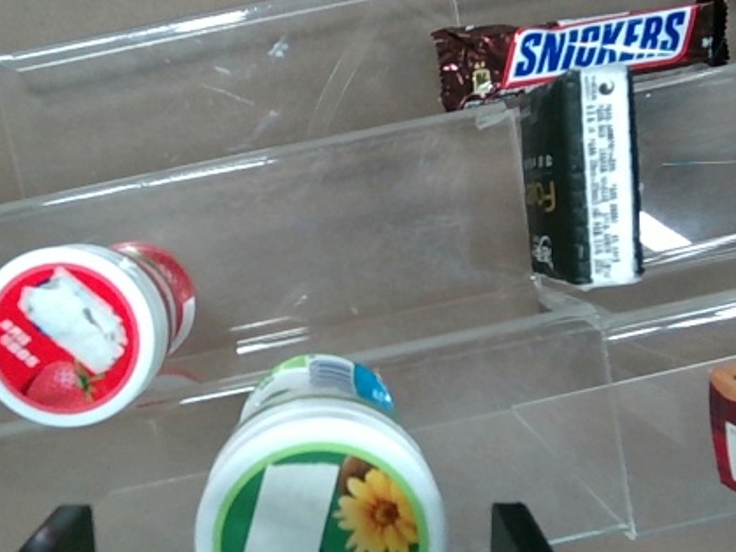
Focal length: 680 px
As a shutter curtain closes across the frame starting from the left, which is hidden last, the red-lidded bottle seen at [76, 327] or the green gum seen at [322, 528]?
the green gum
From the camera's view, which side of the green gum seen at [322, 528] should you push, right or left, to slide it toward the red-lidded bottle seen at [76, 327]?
right
